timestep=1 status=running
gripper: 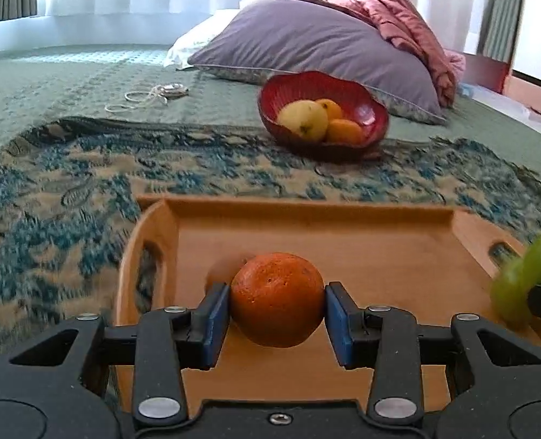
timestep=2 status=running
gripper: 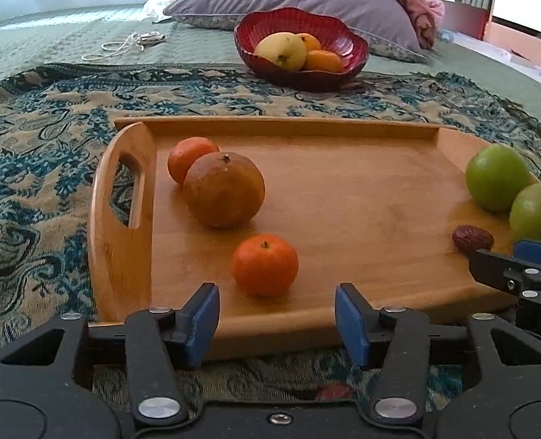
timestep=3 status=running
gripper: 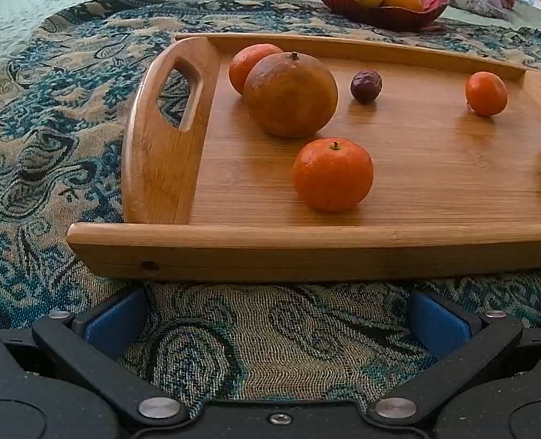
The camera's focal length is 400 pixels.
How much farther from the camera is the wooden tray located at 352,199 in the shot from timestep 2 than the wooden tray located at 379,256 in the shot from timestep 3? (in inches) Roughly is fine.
6 inches
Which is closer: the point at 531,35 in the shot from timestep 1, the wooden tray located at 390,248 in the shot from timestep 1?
the wooden tray located at 390,248 in the shot from timestep 1
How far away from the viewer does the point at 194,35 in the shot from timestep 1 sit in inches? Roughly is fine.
43 inches
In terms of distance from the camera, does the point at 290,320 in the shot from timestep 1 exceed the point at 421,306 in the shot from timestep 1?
no
